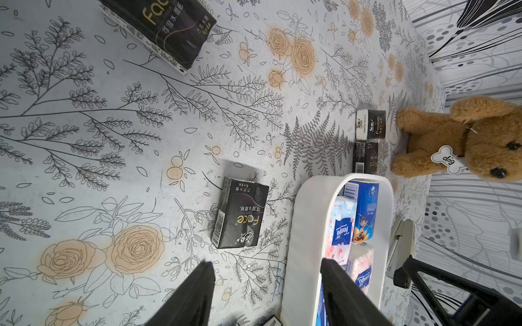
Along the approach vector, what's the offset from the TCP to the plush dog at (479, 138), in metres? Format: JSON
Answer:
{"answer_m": 0.235}
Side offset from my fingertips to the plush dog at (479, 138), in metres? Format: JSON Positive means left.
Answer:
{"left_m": -0.370}
